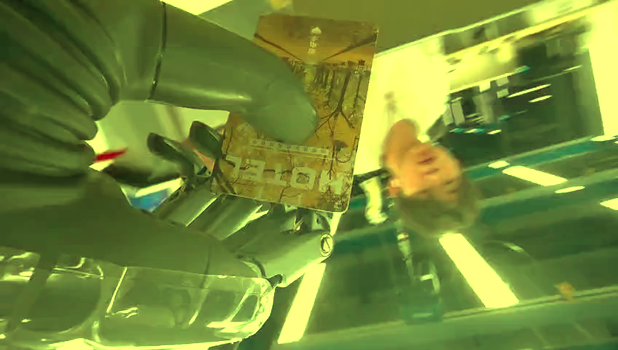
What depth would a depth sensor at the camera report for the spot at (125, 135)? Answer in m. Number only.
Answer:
1.29
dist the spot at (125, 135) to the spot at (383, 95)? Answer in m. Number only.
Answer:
1.06
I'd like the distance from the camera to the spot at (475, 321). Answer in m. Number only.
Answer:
2.08
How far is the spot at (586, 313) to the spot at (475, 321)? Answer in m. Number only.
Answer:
0.69
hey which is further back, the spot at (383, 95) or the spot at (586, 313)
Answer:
spot at (586, 313)
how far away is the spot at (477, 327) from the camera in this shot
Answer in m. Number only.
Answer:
2.09
